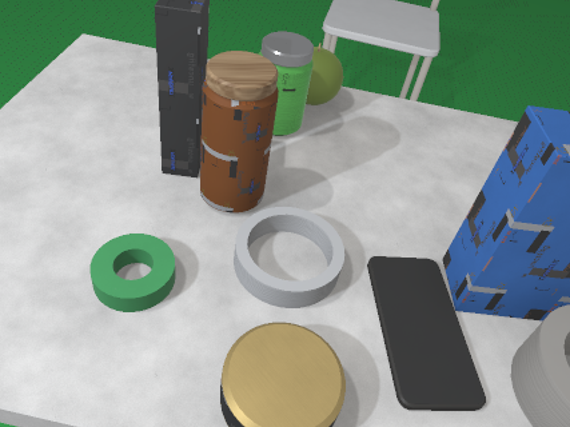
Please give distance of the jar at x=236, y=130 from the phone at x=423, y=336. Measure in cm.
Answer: About 22.8 cm
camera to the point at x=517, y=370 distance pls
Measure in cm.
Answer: About 39.3 cm
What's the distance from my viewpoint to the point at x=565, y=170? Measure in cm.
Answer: About 32.1 cm
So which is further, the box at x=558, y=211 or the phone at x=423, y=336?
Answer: The phone
